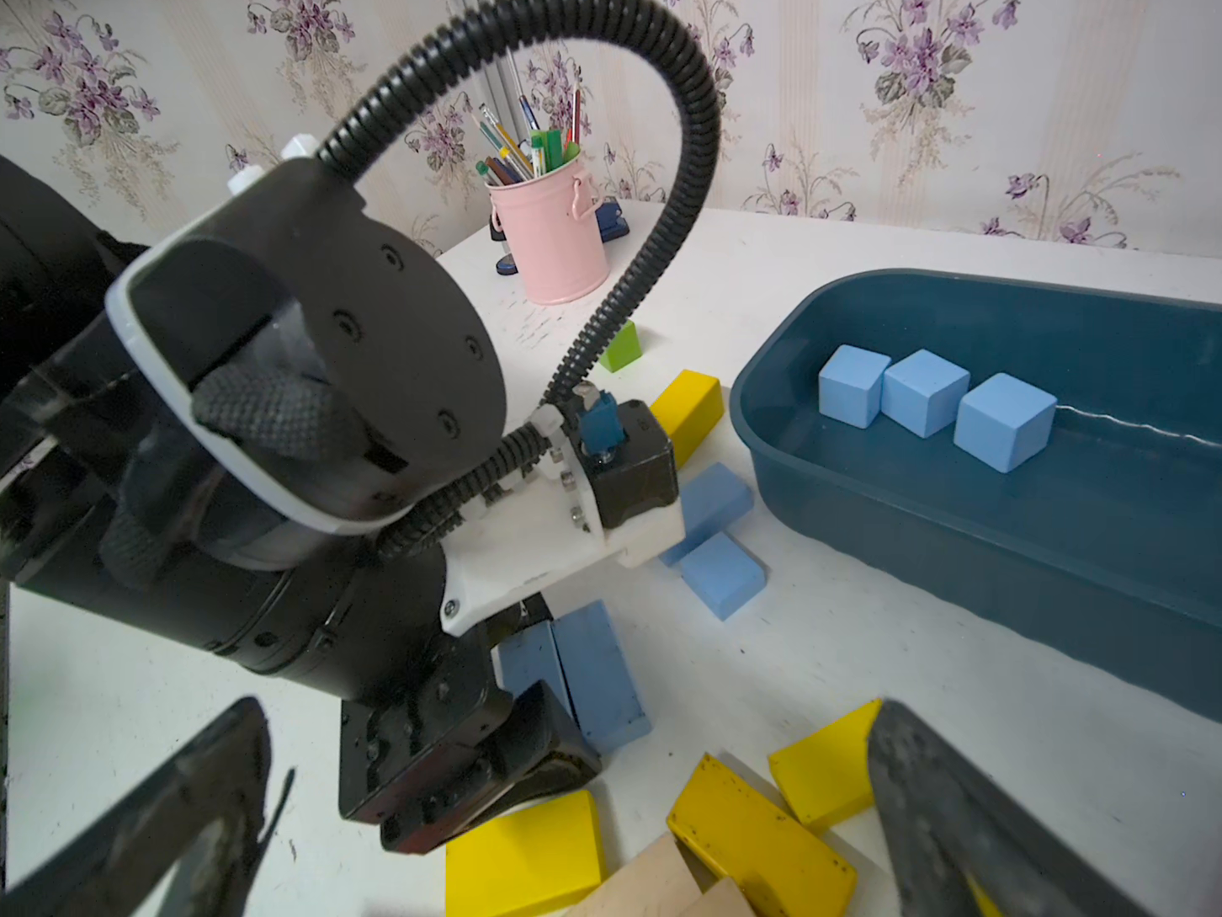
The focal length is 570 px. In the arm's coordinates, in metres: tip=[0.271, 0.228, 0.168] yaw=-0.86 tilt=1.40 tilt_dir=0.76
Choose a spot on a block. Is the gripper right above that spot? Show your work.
Block: pixel (794, 878)
Spot straight below the gripper: below the picture
Offset right in the picture ≈ 0.035 m
Offset up in the picture ≈ 0.019 m
Picture right, in the arm's axes = (cos(yaw), sin(yaw)) = (cos(-0.86), sin(-0.86)) = (0.652, -0.758)
Picture up, in the arm's axes = (-sin(yaw), cos(yaw)) = (0.758, 0.652)
Move = offset right × picture right + offset up × picture up = 0.035 × (0.652, -0.758) + 0.019 × (0.758, 0.652) = (0.037, -0.014) m
Goal = tip + move = (0.271, 0.228) + (0.037, -0.014) = (0.308, 0.214) m
Distance to move = √(0.037² + (-0.014)²) = 0.040 m
Lined up (within 0.02 m)? 0.040 ≥ 0.02, so no
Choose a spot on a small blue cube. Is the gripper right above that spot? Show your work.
Small blue cube: pixel (1007, 411)
Spot straight below the gripper: below the picture
Offset right in the picture ≈ 0.190 m
Offset up in the picture ≈ 0.186 m
Picture right, in the arm's axes = (cos(yaw), sin(yaw)) = (cos(-0.86), sin(-0.86)) = (0.652, -0.758)
Picture up, in the arm's axes = (-sin(yaw), cos(yaw)) = (0.758, 0.652)
Move = offset right × picture right + offset up × picture up = 0.190 × (0.652, -0.758) + 0.186 × (0.758, 0.652) = (0.265, -0.023) m
Goal = tip + move = (0.271, 0.228) + (0.265, -0.023) = (0.536, 0.205) m
Distance to move = √(0.265² + (-0.023)²) = 0.266 m
Lined up (within 0.02 m)? 0.266 ≥ 0.02, so no
